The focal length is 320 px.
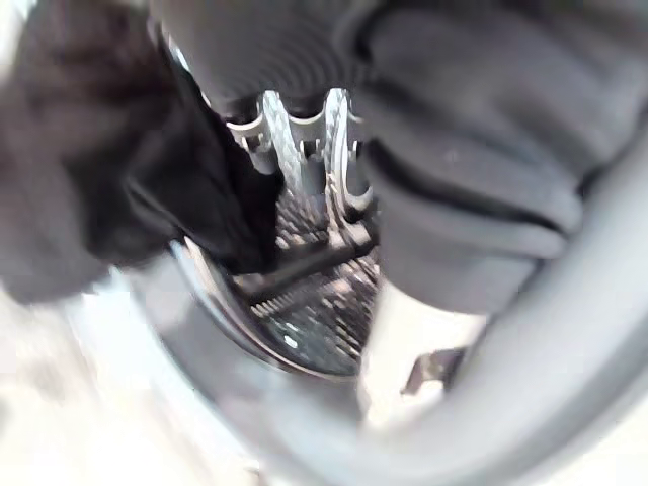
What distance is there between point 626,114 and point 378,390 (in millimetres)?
89

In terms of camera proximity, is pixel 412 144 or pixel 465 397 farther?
pixel 465 397

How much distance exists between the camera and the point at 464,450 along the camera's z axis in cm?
9.9

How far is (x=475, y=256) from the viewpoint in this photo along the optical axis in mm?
62

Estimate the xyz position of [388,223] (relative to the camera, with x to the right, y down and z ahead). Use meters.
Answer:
(0.012, -0.008, 0.068)

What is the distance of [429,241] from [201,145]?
144mm

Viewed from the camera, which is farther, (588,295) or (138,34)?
(138,34)

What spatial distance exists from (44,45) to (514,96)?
21.0cm

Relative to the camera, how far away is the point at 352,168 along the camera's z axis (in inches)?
5.24

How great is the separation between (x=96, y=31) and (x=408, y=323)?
19.7 centimetres

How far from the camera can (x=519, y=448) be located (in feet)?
0.306

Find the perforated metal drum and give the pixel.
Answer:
(305, 304)

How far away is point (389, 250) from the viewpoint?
2.87 inches

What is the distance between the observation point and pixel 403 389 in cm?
9.8

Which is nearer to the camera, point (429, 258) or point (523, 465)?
point (429, 258)

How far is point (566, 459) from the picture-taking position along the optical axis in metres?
0.094

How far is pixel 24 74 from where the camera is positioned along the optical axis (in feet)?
0.520

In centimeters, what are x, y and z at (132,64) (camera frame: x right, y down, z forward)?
(-10.1, -10.1, 15.9)
